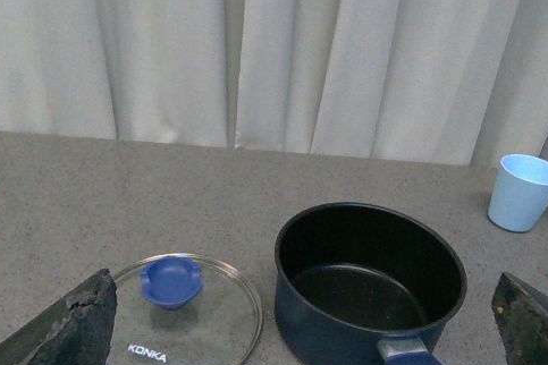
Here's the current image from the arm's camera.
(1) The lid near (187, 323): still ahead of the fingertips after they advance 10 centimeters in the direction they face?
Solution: yes
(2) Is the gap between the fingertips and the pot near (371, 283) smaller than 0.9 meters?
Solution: yes
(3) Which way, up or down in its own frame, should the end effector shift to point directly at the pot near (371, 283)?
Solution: down
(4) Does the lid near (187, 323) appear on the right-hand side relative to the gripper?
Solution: no
